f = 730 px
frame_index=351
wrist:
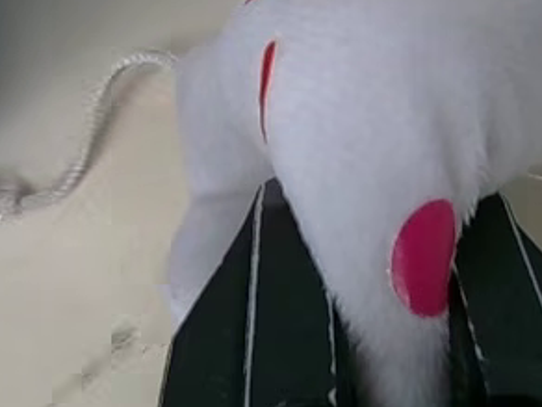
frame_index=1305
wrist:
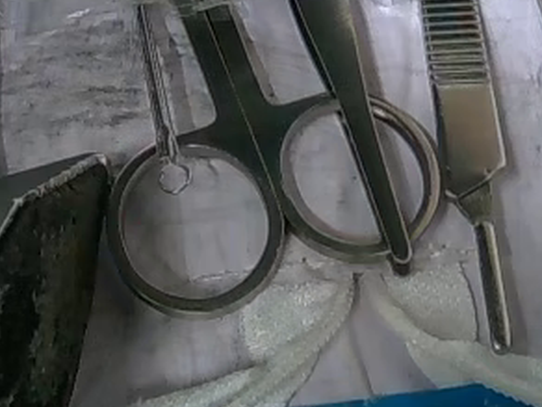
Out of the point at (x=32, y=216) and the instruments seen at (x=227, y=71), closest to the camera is the point at (x=32, y=216).
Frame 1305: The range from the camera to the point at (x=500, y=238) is ten centimetres.
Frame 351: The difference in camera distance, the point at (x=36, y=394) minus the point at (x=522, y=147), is six centimetres.
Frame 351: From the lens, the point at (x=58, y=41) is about fourteen centimetres away.
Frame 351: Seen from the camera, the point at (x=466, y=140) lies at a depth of seven centimetres.
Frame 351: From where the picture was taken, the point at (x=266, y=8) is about eight centimetres away.
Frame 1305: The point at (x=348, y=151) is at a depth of ten centimetres.
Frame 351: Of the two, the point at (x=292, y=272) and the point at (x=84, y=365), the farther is the point at (x=84, y=365).
